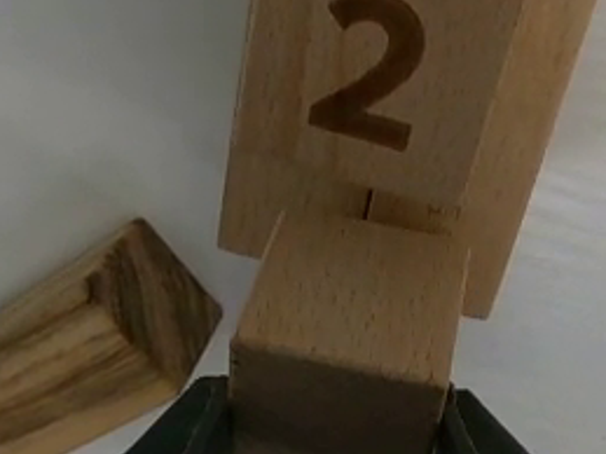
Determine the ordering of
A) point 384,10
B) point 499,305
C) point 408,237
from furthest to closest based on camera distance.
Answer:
point 499,305
point 408,237
point 384,10

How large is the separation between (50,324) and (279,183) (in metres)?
0.060

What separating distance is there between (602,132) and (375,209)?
46 mm

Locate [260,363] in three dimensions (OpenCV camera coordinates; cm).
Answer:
(-0.6, 1.9, 12.6)

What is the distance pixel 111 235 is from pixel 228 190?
55mm

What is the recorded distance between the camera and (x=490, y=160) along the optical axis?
0.143 m

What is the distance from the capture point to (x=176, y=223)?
0.649 ft

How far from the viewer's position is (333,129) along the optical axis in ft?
0.373

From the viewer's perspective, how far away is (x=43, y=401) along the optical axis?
19.3cm

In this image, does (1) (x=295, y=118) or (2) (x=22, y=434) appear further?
(2) (x=22, y=434)

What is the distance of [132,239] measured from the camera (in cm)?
19.3

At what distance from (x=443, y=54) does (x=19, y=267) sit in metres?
0.138

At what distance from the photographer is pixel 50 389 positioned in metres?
0.191

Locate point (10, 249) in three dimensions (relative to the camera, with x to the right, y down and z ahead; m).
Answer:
(-0.066, 0.005, 0.212)

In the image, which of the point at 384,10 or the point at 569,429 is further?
the point at 569,429

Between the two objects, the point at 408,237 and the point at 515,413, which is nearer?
the point at 408,237

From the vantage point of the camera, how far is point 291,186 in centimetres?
15.3

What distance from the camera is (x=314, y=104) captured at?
0.113 metres

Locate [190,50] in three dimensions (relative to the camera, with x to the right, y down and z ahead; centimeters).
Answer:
(-2.1, -3.3, 17.7)

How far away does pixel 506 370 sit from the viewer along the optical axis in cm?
19.6

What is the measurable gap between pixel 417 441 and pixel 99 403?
8.4cm

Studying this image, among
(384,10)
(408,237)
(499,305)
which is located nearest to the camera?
(384,10)
